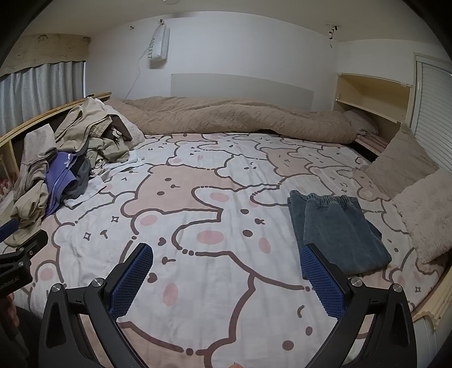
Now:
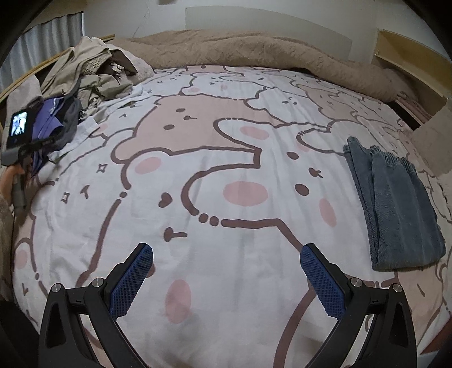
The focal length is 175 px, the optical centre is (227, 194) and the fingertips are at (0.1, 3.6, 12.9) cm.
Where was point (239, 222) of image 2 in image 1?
[206, 253]
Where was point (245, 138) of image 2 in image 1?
[212, 201]
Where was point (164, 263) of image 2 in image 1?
[162, 275]
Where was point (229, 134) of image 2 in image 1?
[202, 199]
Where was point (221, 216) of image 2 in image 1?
[195, 250]
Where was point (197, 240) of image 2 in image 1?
[181, 263]
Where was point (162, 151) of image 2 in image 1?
[157, 211]
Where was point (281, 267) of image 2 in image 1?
[230, 277]
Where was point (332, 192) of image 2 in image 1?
[270, 233]
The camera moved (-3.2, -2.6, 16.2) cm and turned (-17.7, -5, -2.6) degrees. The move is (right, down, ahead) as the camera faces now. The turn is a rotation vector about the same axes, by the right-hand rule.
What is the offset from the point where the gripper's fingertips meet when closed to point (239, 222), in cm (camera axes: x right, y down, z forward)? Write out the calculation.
Same point in image 1: (206, 253)
Lens distortion: too large to triangulate
Depth by eye ≈ 21.6 cm
Right of the camera = (x - centre x) · depth / focal length = (239 - 227) · 21.6 / 175 = 1.5 cm
Down from the camera = (y - centre y) · depth / focal length = (222 - 194) · 21.6 / 175 = 3.5 cm
From the fingertips = (right, down, depth) - fingertips = (1.5, 3.5, 21.6) - (0.1, 3.6, 12.9) = (1.4, -0.1, 8.7) cm
Between the fingers? no
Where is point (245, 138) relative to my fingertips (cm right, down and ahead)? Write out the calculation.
Same point in image 1: (212, 201)
Lens distortion: small
With the camera's turn undone = (212, 201) rotated by (17.7, 5, 2.6) degrees = (228, 145)
Shift in x = 228 - 245 = -17 px
Pixels from centre = 228 - 227 = 1 px
Depth = (focal length · move right - pixels from centre · move ahead) / shift = (175 · (-3.2) - 1 · 16.2) / (-17) = (-560 - 16.2) / (-17) = -576.2 / (-17) = 33.9 cm
Right of the camera ≈ 3.5 cm
Down from the camera ≈ -11.4 cm
From the fingertips = (right, down, depth) - fingertips = (3.5, -11.4, 33.9) - (0.1, 3.6, 12.9) = (3.4, -15.0, 21.0) cm
Between the fingers? no
